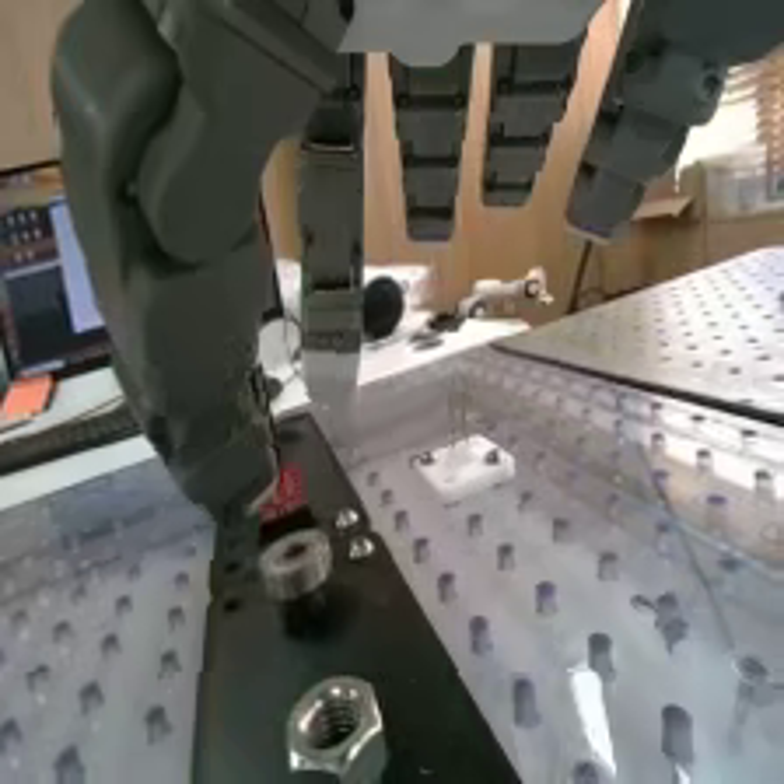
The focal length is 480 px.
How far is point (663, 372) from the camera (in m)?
0.299
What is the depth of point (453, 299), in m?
2.754
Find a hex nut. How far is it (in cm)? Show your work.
Location: (337, 729)
Edge pixels: (288, 729), (383, 729)
Size in the image = 383 − 288 = 95 px
True size ≈ 1.9 cm
Depth = focal length × true size / size in the image = 480 × 1.9 / 95 = 9.6 cm
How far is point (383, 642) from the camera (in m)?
0.139
